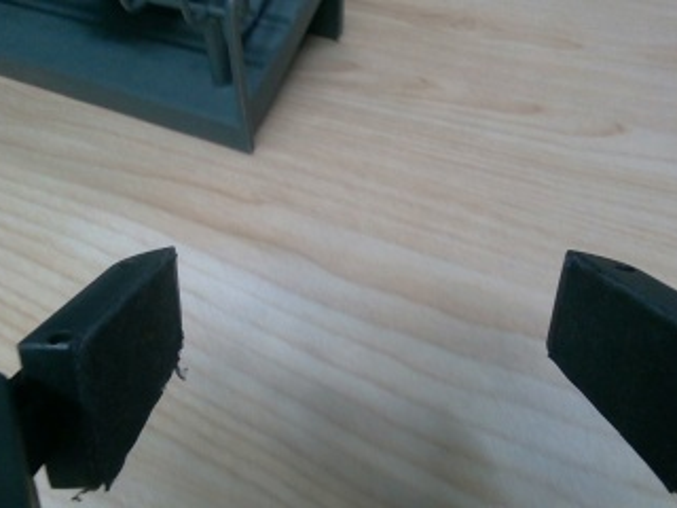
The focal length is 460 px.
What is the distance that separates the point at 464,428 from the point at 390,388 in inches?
0.85

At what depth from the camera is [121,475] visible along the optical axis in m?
0.114

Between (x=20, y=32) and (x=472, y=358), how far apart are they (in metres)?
0.240

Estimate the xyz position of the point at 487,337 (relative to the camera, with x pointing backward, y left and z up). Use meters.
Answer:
(-0.138, -0.044, -0.025)

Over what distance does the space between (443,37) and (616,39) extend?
3.40 inches

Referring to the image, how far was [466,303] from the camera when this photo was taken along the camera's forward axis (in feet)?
0.475

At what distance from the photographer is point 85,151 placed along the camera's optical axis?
0.605 feet

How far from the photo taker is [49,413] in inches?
2.40

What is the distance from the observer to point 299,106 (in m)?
0.202

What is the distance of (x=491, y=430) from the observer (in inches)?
4.82

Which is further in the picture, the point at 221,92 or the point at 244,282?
the point at 221,92

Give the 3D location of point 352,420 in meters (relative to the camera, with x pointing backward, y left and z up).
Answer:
(-0.124, -0.004, -0.045)

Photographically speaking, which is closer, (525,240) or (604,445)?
(604,445)

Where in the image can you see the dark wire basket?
[189, 89]

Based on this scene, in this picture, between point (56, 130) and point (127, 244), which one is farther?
point (56, 130)

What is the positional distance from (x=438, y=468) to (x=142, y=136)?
0.166 metres

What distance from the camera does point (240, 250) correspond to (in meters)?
0.156

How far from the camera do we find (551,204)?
16.9cm
